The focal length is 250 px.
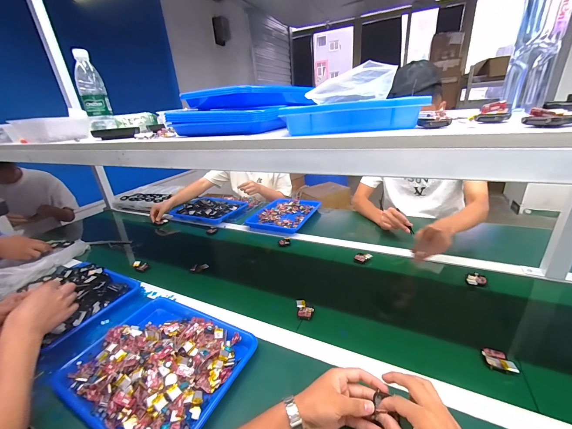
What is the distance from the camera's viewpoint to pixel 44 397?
0.45 metres

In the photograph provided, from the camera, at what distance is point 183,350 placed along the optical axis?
1.632 ft

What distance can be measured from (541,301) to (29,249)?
1.55m

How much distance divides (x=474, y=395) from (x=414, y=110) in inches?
18.77

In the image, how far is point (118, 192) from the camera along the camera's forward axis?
52.20 inches

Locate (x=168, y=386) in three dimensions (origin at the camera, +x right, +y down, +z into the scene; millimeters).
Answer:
(-203, 298, 433)

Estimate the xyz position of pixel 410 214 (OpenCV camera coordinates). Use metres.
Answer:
(0.518, 0.001, 1.041)

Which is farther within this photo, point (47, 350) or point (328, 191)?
point (328, 191)

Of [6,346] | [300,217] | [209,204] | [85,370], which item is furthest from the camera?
[209,204]

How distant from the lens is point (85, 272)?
74.1cm

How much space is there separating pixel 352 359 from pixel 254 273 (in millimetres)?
976

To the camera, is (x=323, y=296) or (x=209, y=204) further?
(x=323, y=296)

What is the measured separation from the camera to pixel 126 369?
454mm

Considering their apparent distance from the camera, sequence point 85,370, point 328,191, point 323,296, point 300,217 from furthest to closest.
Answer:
point 328,191 → point 323,296 → point 300,217 → point 85,370

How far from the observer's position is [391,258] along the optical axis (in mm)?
880

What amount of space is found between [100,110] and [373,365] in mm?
903

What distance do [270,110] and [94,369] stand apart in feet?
2.00

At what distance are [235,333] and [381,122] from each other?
0.48 metres

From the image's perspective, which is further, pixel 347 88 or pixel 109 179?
pixel 109 179

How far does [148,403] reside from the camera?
41.1 centimetres

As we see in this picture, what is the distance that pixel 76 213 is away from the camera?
1.55 metres

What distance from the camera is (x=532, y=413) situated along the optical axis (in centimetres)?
38.4

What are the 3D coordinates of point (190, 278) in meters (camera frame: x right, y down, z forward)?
(-0.325, 0.219, 0.851)
